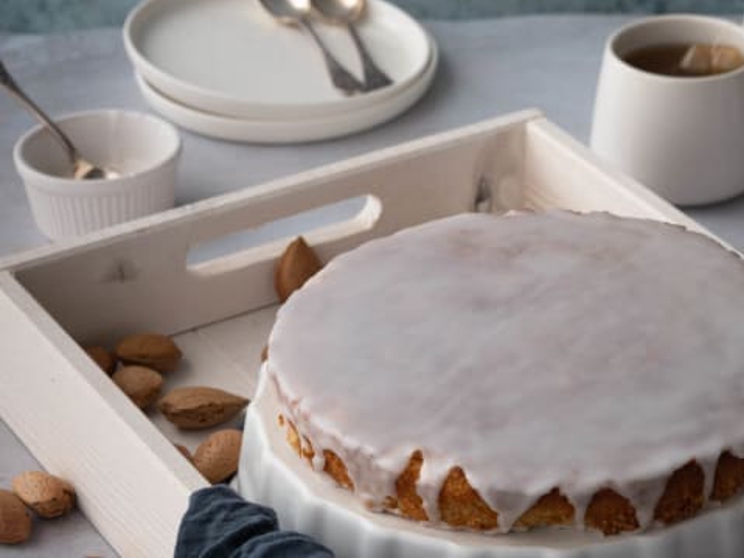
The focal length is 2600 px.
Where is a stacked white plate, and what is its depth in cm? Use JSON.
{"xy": [266, 64], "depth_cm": 145.4}
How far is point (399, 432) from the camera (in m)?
0.98
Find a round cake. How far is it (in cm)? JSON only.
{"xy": [541, 370], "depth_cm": 99.7}
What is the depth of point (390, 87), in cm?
141.4
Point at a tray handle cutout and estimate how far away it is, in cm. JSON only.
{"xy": [285, 233], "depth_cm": 131.5}
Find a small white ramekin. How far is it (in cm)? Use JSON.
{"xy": [101, 148], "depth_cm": 134.1}
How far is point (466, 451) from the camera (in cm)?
96.4
